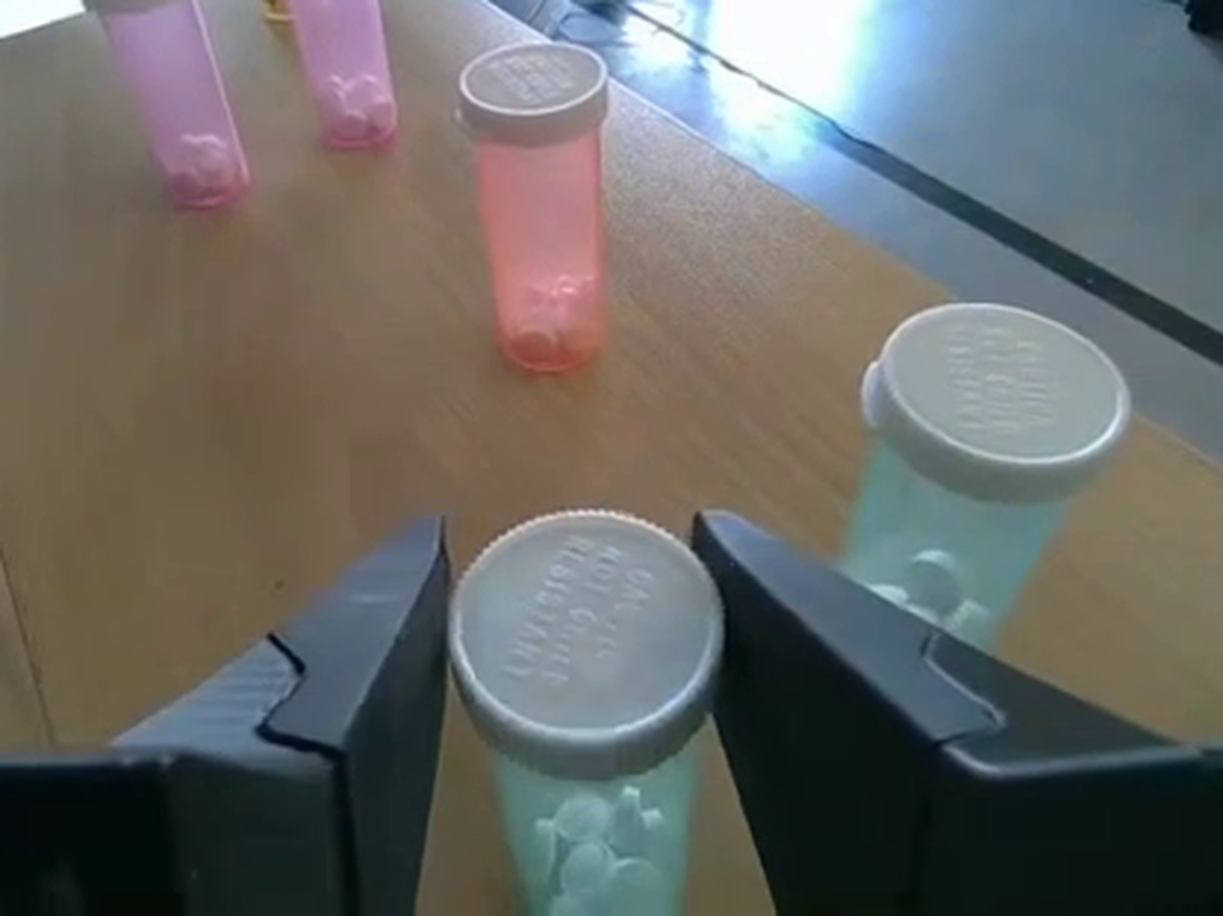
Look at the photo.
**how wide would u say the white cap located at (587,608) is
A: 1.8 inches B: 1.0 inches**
B

